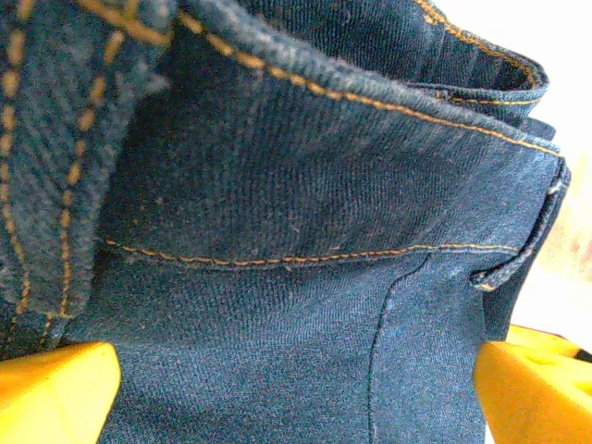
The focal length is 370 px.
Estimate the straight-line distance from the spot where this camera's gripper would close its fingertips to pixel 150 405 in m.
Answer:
0.044

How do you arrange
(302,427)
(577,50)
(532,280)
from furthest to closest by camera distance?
(532,280)
(577,50)
(302,427)

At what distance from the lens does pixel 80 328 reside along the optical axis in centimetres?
7.7

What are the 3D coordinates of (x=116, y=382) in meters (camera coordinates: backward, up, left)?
(-0.100, -0.044, 0.048)

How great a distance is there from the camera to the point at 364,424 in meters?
0.141

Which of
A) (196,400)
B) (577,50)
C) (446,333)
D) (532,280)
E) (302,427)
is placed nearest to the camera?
(196,400)

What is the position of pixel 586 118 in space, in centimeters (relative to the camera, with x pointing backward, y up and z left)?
(-25.2, 7.4, -20.8)

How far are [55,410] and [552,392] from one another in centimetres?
9.8

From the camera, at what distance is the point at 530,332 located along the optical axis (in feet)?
0.759

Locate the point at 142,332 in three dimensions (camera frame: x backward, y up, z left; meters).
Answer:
(-0.083, -0.024, 0.034)

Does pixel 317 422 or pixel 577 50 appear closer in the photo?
pixel 317 422

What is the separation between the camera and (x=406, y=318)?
144 mm

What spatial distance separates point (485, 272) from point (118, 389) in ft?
0.442

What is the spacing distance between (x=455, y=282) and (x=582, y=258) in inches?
10.79

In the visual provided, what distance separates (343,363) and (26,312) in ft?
0.334

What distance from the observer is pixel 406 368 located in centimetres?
15.0

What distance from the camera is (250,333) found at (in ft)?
0.330

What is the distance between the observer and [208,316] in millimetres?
86

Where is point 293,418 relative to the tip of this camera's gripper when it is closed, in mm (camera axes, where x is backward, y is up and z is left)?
(-33, -33, -1)

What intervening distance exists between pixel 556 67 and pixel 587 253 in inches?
8.38

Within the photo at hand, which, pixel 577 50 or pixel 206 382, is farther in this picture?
pixel 577 50

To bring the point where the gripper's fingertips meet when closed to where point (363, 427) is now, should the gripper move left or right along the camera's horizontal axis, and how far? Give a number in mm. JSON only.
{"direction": "right", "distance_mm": 28}

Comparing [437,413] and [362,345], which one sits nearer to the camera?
[362,345]

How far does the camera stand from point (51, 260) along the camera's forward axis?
0.206 ft

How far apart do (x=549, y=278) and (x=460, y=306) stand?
0.660 ft

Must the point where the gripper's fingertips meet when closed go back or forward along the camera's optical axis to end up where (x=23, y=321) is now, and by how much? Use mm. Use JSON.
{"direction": "back", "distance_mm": 19}

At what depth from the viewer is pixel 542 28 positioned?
0.619 ft
